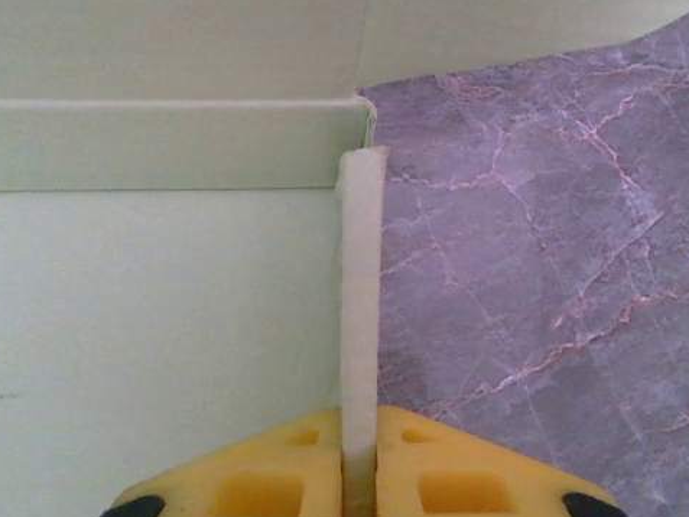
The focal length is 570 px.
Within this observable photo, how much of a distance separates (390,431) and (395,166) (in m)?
0.059

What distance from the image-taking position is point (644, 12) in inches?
4.92

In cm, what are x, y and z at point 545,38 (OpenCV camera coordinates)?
(4.5, -5.0, 12.3)

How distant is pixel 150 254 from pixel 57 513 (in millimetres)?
51

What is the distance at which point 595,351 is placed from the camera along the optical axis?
122 millimetres

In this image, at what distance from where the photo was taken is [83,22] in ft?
0.364

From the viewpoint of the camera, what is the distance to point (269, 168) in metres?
0.112

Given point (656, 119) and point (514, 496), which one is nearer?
point (514, 496)

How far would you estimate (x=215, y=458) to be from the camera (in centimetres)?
7.6

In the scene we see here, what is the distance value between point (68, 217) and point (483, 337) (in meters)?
0.088

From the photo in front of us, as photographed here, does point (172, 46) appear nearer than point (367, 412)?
No

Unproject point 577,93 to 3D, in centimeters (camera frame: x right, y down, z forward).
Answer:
(5.2, -3.7, 12.3)

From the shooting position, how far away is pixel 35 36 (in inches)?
4.34

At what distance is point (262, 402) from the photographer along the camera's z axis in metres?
0.114

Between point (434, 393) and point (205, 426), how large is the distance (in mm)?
46

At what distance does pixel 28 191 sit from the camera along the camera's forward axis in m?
0.112

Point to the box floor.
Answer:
(109,355)
